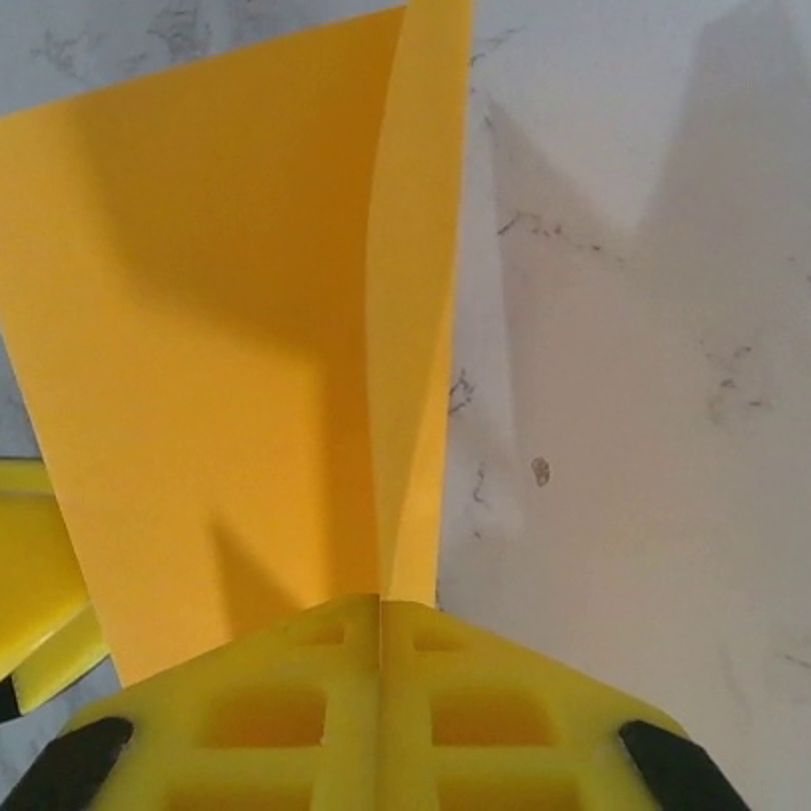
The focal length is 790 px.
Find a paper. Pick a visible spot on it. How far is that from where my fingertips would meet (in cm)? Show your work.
Where the fingertips would meet: at (380, 641), depth ≈ 9.3 cm
Paper: at (190, 280), depth ≈ 10.5 cm
Ahead = object depth - fingertip depth = 10.5 - 9.3 = 1.2 cm
Right of the fingertips ≈ -2.5 cm
Down from the fingertips ≈ -4.4 cm
Distance = sqrt(ahead^2 + right^2 + down^2) = sqrt(1.2^2 + (-2.5)^2 + (-4.4)^2) = 5.2 cm
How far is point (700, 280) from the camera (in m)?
0.125
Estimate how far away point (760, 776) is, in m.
0.112
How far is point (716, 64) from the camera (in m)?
0.126
